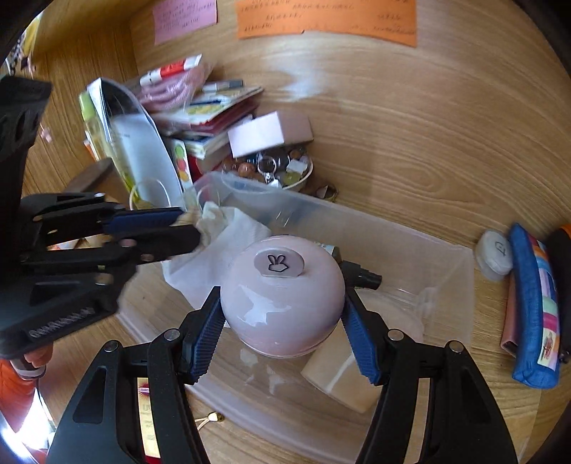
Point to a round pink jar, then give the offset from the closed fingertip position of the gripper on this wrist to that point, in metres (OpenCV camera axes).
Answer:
(282, 303), offset (-0.001, -0.010, -0.044)

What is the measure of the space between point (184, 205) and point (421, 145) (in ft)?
0.850

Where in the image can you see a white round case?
[494, 255]

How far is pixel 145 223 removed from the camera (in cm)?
12.3

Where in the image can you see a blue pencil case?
(535, 307)

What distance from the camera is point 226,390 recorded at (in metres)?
0.144

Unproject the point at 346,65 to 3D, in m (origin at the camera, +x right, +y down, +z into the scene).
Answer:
(0.068, -0.183, 0.174)

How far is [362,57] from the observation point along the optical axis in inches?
6.27

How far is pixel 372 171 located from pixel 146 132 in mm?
275

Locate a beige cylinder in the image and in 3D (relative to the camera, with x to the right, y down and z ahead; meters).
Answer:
(339, 375), at (0.033, 0.078, 0.105)

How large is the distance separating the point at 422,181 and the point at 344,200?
4.31 inches

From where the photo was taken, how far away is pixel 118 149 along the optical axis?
0.260m

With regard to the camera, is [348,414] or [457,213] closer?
[348,414]

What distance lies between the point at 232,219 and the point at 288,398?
6.27 inches

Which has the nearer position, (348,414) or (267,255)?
(267,255)

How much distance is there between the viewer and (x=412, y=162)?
0.705 feet

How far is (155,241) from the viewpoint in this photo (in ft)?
0.347

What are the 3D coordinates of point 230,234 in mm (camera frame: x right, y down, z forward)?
(-43, -3, 181)

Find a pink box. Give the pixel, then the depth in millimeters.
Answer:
(268, 134), 204 millimeters

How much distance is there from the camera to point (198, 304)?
0.536ft

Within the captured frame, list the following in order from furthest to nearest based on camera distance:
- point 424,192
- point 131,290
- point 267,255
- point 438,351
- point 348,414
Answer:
point 424,192, point 131,290, point 348,414, point 267,255, point 438,351

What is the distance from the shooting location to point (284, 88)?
8.89 inches
